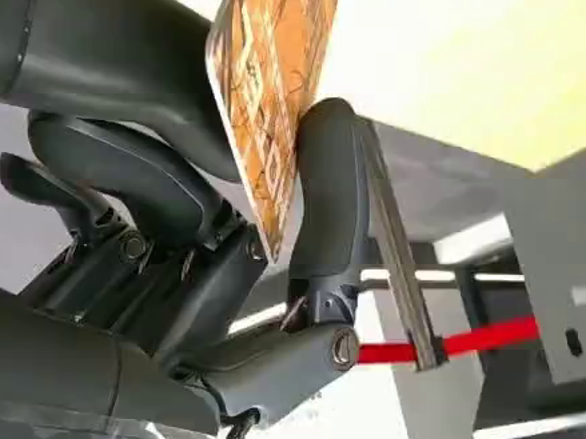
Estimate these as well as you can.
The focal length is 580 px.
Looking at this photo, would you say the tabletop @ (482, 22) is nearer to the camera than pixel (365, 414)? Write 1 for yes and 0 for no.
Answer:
1
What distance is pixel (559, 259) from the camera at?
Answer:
About 1.04 m
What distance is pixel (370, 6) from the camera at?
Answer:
About 0.32 m
